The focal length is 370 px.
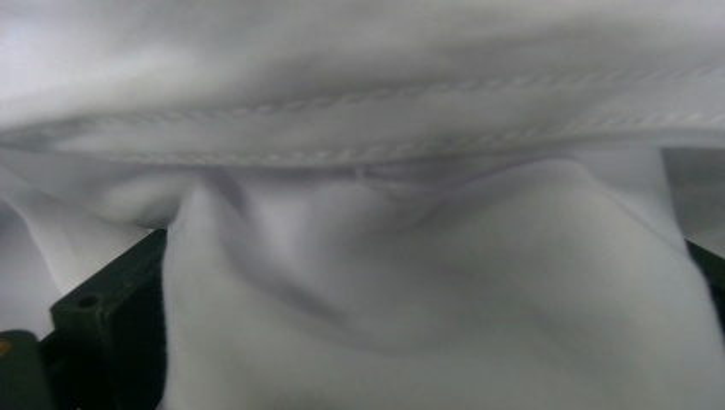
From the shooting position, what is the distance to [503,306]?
2.54 inches

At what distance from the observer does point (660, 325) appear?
6.1cm

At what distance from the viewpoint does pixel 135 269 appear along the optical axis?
73 mm

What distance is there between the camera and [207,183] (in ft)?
0.259

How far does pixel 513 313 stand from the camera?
0.064m
